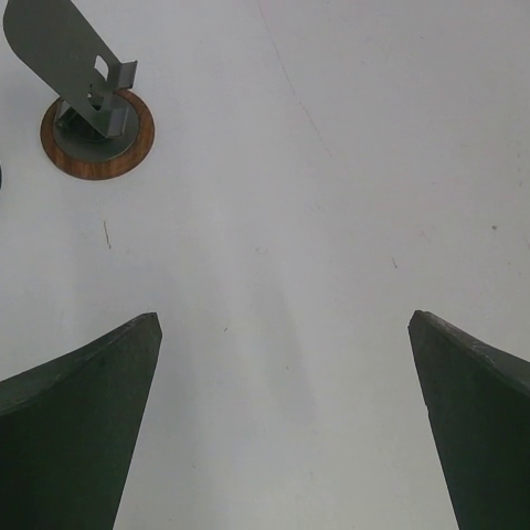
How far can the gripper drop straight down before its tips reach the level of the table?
Roughly 19.4 cm
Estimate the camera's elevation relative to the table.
Roughly 34.1 cm
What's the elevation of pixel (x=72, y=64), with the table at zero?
Roughly 9.2 cm
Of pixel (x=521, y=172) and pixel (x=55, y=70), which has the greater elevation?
Pixel (x=55, y=70)
